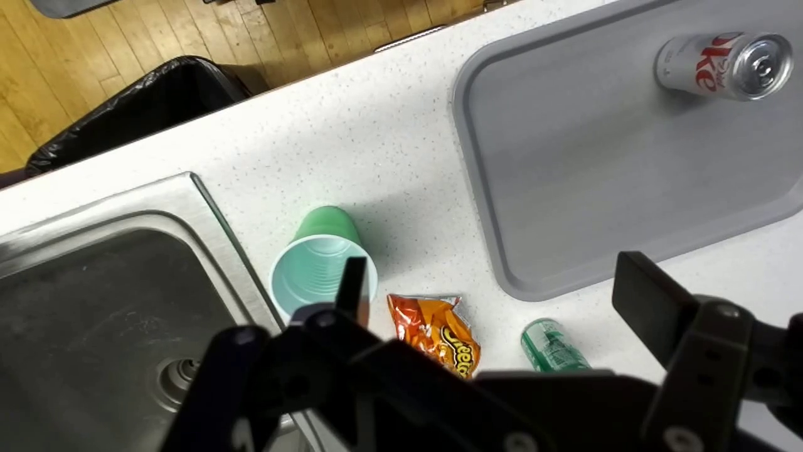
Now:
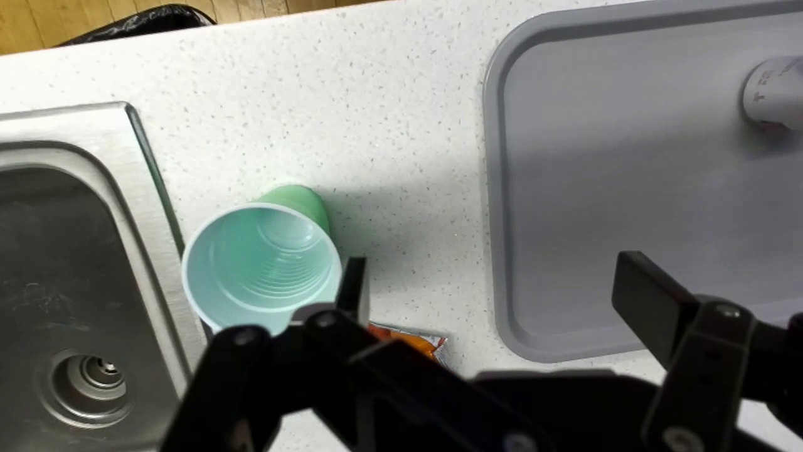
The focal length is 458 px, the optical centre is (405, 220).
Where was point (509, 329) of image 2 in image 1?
[507, 282]
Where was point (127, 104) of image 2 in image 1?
[190, 173]
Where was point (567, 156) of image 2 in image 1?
[527, 143]
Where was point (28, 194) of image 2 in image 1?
[118, 247]
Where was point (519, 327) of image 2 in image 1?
[515, 277]
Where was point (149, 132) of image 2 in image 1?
[210, 189]
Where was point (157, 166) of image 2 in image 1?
[220, 212]
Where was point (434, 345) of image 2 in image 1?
[452, 304]
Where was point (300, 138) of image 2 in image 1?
[321, 171]
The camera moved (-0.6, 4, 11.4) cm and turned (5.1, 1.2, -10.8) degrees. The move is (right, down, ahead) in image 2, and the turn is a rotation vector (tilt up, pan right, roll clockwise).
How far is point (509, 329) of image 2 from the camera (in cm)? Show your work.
Match in image 1: (507, 282)
Lens distortion: small
Corrected for the turn = (507, 282) rotated by (-5.1, -1.2, 10.8) degrees = (481, 341)
Parallax in x = 481 - 509 = -28 px
Pixels from centre = 481 - 405 = 76 px
Depth = (focal length * move right - pixels from centre * move ahead) / parallax = (458 * (-0.6) - 76 * 11.4) / (-28) = (-274.8 - 866.4) / (-28) = -1141.2 / (-28) = 40.8 cm
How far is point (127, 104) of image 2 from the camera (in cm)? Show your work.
Match in image 1: (190, 173)
Lens distortion: small
Corrected for the turn = (190, 173) rotated by (-5.1, -1.2, 10.8) degrees = (189, 173)
Parallax in y = 173 - 104 = 69 px
Pixels from centre = 173 - 220 = -47 px
Depth = (focal length * move down - pixels from centre * move ahead) / parallax = (458 * 4 - (-47) * 11.4) / 69 = (1832 - (-535.8)) / 69 = 2367.8 / 69 = 34.3 cm
